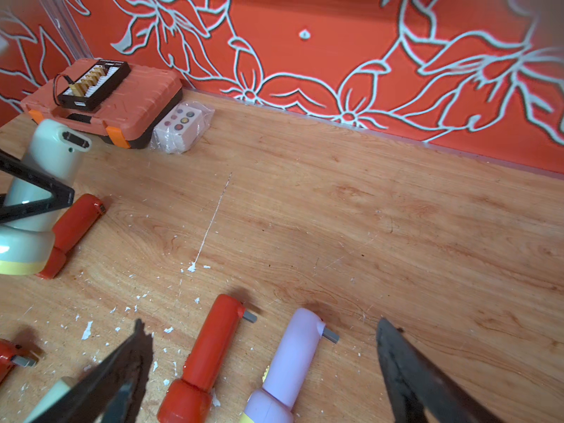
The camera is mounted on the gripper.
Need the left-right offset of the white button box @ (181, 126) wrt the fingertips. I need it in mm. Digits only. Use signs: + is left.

160

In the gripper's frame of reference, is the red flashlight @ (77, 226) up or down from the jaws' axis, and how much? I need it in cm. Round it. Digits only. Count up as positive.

-9

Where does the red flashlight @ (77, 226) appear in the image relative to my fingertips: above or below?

above

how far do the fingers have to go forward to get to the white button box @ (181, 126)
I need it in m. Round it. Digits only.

0.41

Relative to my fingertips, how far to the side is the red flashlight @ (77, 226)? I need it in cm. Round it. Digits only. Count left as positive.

28

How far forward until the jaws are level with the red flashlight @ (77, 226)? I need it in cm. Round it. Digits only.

24

